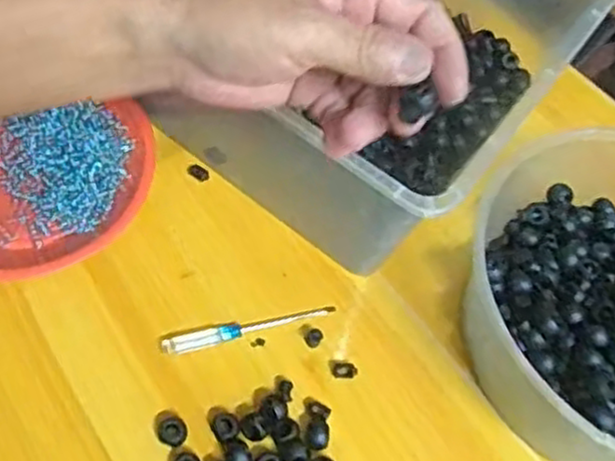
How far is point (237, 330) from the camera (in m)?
0.49
